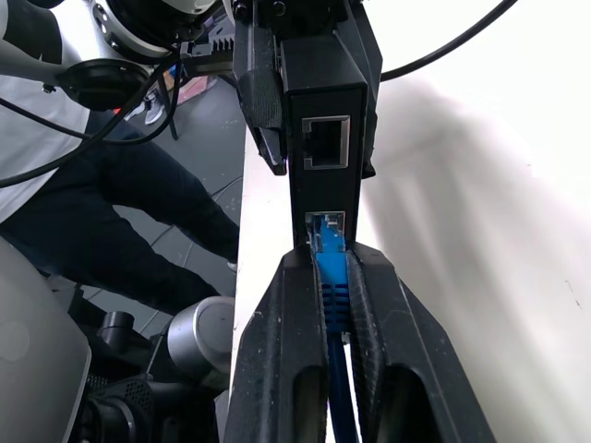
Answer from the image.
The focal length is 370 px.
From the camera's viewpoint, the closer of the surface at [187, 192] and the surface at [182, 34] is the surface at [182, 34].
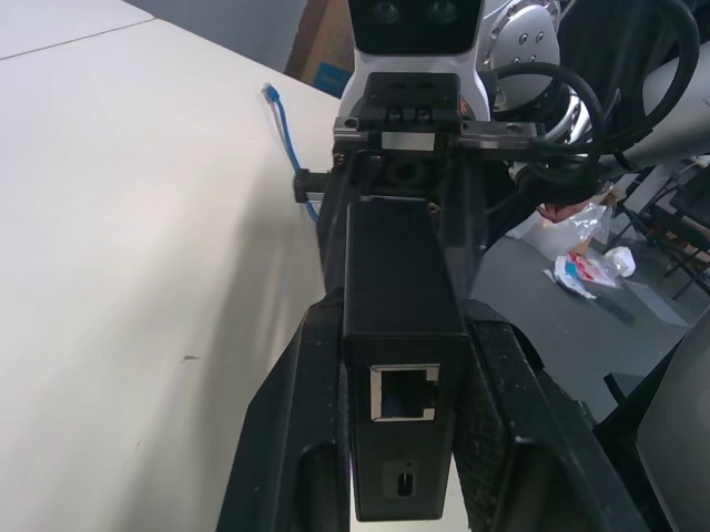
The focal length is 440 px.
From the camera's viewpoint, the closer of the surface at [367, 296] and the surface at [191, 346] is the surface at [367, 296].
